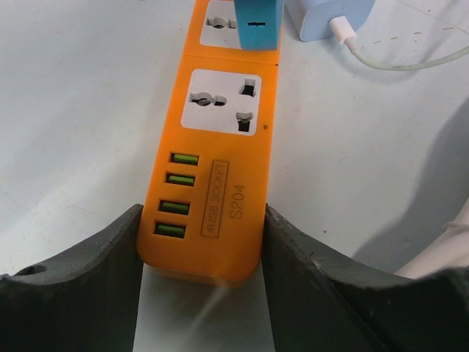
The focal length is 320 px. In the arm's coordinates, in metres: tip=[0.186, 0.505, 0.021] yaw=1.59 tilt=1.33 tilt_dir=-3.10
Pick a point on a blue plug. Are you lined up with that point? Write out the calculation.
Blue plug: pixel (259, 22)
Going straight down, the gripper lands at: (202, 213)
Offset right in the image ≈ 0.028 m
Offset up in the image ≈ 0.069 m
Image right, in the arm's axes = (cos(yaw), sin(yaw)) = (cos(1.59), sin(1.59)) = (-0.019, 1.000)
Image up, in the arm's axes = (-sin(yaw), cos(yaw)) = (-1.000, -0.019)
Move = offset right · image right + offset up · image up = 0.028 · (-0.019, 1.000) + 0.069 · (-1.000, -0.019) = (-0.070, 0.027) m
Goal = tip + move = (0.186, 0.505) + (-0.070, 0.027) = (0.116, 0.532) m
Distance to move = √((-0.070)² + 0.027²) = 0.075 m
Lined up (within 0.02 m)? 0.075 ≥ 0.02, so no
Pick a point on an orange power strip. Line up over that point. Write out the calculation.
Orange power strip: pixel (213, 161)
Going straight down, the gripper lands at: (202, 213)
Offset right in the image ≈ 0.006 m
Offset up in the image ≈ 0.013 m
Image right, in the arm's axes = (cos(yaw), sin(yaw)) = (cos(1.59), sin(1.59)) = (-0.019, 1.000)
Image up, in the arm's axes = (-sin(yaw), cos(yaw)) = (-1.000, -0.019)
Move = offset right · image right + offset up · image up = 0.006 · (-0.019, 1.000) + 0.013 · (-1.000, -0.019) = (-0.013, 0.006) m
Goal = tip + move = (0.186, 0.505) + (-0.013, 0.006) = (0.173, 0.511) m
Distance to move = √((-0.013)² + 0.006²) = 0.014 m
Lined up to begin with (within 0.02 m)? 0.014 < 0.02, so yes
